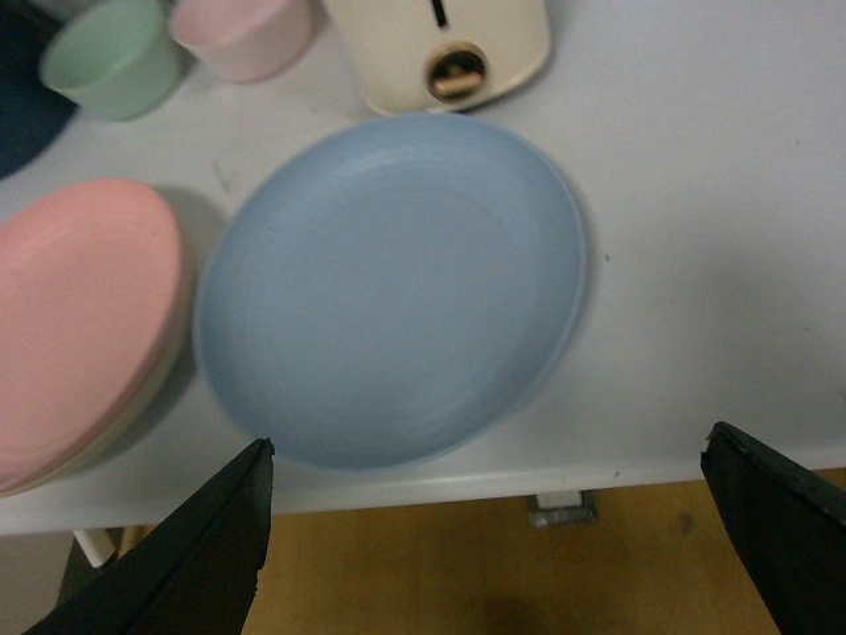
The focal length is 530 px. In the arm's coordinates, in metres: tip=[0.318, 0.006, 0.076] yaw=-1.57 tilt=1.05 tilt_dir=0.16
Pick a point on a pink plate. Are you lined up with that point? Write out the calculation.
Pink plate: at (93, 257)
Spot straight below the gripper: (534, 540)
Offset right in the picture ≈ -0.303 m
Offset up in the picture ≈ 0.198 m
Picture right, in the arm's axes = (cos(yaw), sin(yaw)) = (cos(-1.57), sin(-1.57)) = (0.001, -1.000)
Picture up, in the arm's axes = (-sin(yaw), cos(yaw)) = (1.000, 0.001)
Move = offset right × picture right + offset up × picture up = -0.303 × (0.001, -1.000) + 0.198 × (1.000, 0.001) = (0.198, 0.303) m
New position = tip + move = (0.318, 0.006) + (0.198, 0.303) = (0.516, 0.309) m
Distance to move = √(0.198² + 0.303²) = 0.362 m
Lined up (within 0.02 m)? 0.362 ≥ 0.02, so no
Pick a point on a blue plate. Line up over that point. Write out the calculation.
Blue plate: at (389, 298)
Spot straight below the gripper: (534, 540)
Offset right in the picture ≈ -0.071 m
Offset up in the picture ≈ 0.131 m
Picture right, in the arm's axes = (cos(yaw), sin(yaw)) = (cos(-1.57), sin(-1.57)) = (0.001, -1.000)
Picture up, in the arm's axes = (-sin(yaw), cos(yaw)) = (1.000, 0.001)
Move = offset right × picture right + offset up × picture up = -0.071 × (0.001, -1.000) + 0.131 × (1.000, 0.001) = (0.131, 0.071) m
New position = tip + move = (0.318, 0.006) + (0.131, 0.071) = (0.449, 0.077) m
Distance to move = √(0.131² + 0.071²) = 0.149 m
Lined up before moving (within 0.02 m)? 0.149 ≥ 0.02, so no
